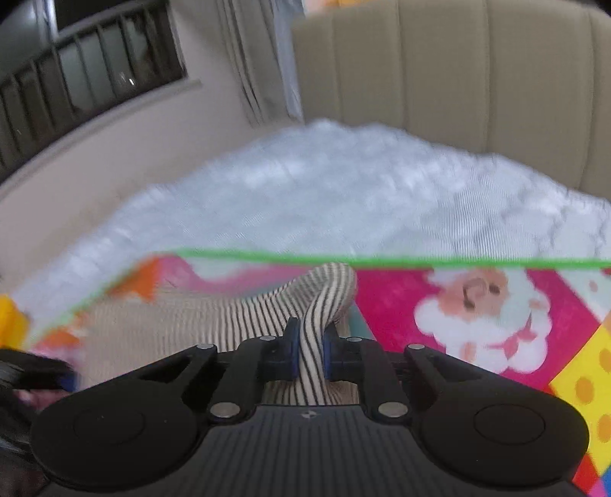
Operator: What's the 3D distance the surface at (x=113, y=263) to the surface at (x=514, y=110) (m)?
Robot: 0.686 m.
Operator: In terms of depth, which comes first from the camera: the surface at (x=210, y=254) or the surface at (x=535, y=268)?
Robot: The surface at (x=535, y=268).
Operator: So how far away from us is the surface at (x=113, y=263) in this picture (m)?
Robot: 0.368 m.
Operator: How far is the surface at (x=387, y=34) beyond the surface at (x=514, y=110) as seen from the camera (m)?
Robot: 0.098 m.
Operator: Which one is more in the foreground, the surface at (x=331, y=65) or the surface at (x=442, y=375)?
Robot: The surface at (x=442, y=375).
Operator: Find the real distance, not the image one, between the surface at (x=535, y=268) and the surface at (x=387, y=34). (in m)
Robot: 0.510 m.
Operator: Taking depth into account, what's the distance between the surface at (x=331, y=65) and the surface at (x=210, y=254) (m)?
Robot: 0.559 m.
